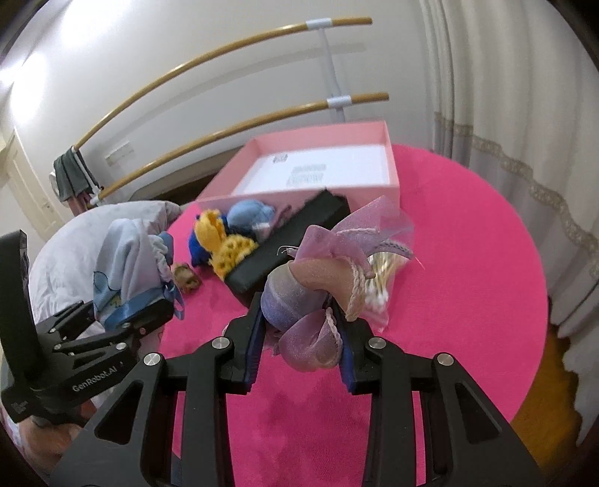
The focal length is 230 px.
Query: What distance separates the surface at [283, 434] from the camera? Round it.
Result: Estimated at 13 centimetres.
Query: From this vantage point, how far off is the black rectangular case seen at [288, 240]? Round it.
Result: It's roughly 20 centimetres from the lens.
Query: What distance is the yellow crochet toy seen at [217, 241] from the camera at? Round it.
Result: The yellow crochet toy seen at [217, 241] sits about 23 centimetres away.
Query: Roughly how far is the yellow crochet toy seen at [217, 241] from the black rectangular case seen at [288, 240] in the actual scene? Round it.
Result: Around 8 centimetres.
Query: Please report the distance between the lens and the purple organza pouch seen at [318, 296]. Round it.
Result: It's roughly 10 centimetres from the lens.
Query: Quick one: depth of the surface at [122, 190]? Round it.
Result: 159 centimetres from the camera.
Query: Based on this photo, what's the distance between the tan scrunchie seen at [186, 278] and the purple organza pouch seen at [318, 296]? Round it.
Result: About 22 centimetres.
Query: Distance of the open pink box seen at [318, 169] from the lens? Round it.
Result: Around 38 centimetres.
